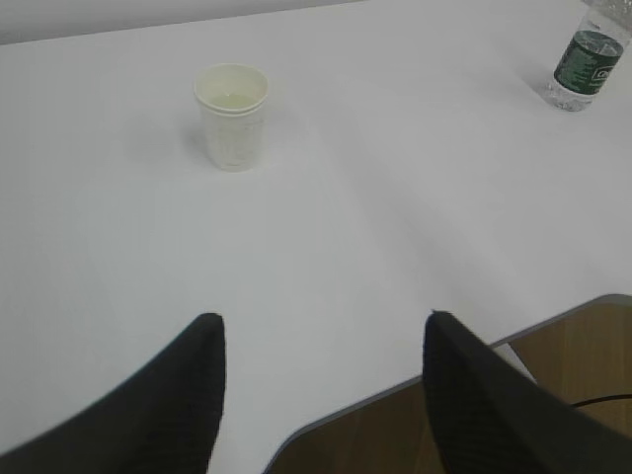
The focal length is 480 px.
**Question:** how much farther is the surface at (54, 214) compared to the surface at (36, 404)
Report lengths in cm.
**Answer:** 10.8

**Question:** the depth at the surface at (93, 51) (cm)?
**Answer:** 62.2

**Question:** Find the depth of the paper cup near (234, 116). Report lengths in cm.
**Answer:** 44.2

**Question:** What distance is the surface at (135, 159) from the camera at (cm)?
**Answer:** 50.7

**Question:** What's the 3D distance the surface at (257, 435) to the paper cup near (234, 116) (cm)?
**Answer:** 26.7

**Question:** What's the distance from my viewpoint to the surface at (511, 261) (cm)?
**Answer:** 46.6

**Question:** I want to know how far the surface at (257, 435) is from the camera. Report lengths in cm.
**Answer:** 34.4

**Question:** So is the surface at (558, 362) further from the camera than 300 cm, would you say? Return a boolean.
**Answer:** false

